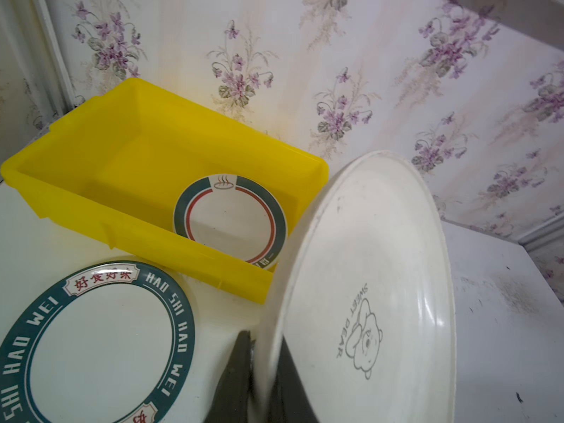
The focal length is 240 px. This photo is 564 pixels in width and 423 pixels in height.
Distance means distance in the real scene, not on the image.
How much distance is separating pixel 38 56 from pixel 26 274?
1.122 feet

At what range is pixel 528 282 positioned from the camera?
2.005 ft

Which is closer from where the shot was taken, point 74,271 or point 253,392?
point 253,392

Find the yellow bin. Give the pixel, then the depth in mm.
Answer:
(132, 223), 240 mm

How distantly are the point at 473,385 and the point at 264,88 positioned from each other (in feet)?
1.895

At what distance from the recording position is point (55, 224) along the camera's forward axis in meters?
0.294

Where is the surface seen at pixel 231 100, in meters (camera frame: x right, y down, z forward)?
(-0.103, -0.207, 0.464)

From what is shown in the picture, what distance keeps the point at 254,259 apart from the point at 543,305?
66.6 centimetres

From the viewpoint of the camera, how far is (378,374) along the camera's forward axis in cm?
16.2

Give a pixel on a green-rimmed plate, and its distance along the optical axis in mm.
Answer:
(92, 344), 242 mm

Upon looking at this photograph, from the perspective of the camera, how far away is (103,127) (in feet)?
1.100

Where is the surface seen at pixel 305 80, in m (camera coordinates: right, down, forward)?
(0.042, -0.231, 0.448)

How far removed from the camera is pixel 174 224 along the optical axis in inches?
12.94

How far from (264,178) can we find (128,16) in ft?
1.127

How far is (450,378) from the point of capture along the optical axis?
18.5 centimetres

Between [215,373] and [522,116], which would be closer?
[215,373]

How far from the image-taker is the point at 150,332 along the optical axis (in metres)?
0.269

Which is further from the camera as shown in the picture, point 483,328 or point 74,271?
point 483,328

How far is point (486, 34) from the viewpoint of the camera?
410mm

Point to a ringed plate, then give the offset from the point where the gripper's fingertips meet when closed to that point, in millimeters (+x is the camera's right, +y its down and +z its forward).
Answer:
(231,223), offset (-74, -32, 287)
